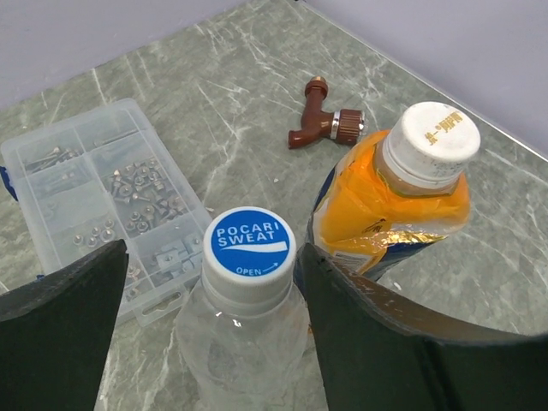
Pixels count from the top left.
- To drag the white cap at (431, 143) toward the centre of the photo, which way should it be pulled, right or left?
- left
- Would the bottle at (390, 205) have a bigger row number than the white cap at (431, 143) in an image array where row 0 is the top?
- yes
